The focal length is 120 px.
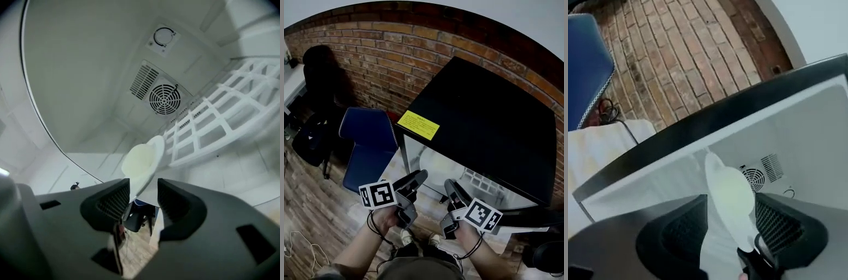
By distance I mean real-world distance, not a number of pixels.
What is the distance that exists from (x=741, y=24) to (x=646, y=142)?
0.624 metres

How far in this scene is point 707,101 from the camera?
0.491 metres

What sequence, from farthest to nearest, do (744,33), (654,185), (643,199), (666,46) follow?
(666,46) > (744,33) > (654,185) > (643,199)

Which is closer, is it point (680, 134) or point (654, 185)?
point (680, 134)

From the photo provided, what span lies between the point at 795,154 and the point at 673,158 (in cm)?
32.2

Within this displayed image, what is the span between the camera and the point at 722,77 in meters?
0.463

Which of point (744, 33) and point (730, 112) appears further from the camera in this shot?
point (744, 33)

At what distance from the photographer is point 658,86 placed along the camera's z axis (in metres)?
0.500

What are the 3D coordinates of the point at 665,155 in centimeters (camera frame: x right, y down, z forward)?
(-3.6, 1.3, 10.2)

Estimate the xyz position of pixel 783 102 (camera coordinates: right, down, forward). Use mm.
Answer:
(60, -30, 82)

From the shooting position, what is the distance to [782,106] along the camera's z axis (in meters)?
0.084

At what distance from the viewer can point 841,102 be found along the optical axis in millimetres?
81

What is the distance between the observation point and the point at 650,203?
0.930 feet

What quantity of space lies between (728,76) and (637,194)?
50.4 centimetres

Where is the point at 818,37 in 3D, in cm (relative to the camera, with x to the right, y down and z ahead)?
(39.1, -39.4, 24.2)

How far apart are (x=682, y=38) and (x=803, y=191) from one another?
2.516ft

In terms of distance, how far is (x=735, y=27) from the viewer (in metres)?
0.404

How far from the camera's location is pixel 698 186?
1.118 ft

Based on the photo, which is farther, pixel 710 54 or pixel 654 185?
pixel 710 54

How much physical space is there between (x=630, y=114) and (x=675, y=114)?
9.12 inches

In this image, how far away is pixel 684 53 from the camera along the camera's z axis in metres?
0.457

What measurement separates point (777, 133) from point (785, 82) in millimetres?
240

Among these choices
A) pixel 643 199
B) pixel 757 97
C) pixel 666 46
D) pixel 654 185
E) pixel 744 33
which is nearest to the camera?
pixel 757 97
